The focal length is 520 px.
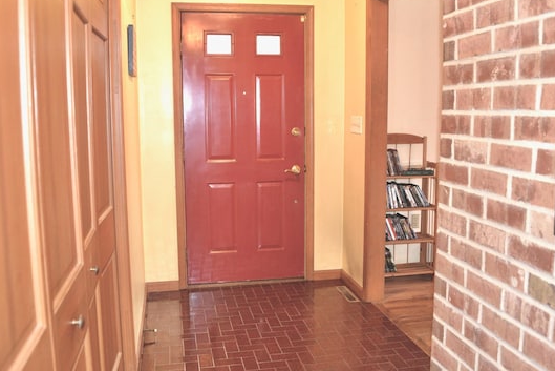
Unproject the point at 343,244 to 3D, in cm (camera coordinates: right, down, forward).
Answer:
(57, 50, 444)

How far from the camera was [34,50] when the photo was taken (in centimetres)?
101

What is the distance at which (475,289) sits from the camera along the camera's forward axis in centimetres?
139

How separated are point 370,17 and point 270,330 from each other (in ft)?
7.53

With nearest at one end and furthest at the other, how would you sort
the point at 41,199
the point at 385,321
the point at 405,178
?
the point at 41,199, the point at 385,321, the point at 405,178

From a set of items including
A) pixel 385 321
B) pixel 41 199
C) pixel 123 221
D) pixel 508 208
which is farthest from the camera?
pixel 385 321

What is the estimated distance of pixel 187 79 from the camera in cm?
404

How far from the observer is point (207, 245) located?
13.9ft

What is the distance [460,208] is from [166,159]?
3.02 m

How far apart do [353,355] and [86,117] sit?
218 centimetres

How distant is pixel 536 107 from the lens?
114 centimetres

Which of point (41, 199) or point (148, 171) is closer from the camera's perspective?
point (41, 199)

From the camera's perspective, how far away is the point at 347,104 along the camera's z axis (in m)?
4.19

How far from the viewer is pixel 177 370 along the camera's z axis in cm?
294

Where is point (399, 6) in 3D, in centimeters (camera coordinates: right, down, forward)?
(102, -150, 429)

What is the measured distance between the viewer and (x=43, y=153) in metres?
1.09

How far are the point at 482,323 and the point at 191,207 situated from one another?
3.09m

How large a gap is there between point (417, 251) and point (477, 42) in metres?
3.52

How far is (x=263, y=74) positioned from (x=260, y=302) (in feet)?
5.86

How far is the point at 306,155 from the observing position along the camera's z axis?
14.0 ft

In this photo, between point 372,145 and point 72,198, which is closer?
point 72,198

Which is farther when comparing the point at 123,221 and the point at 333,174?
the point at 333,174

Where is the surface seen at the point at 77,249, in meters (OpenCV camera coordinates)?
(-0.57, 0.18, 1.46)
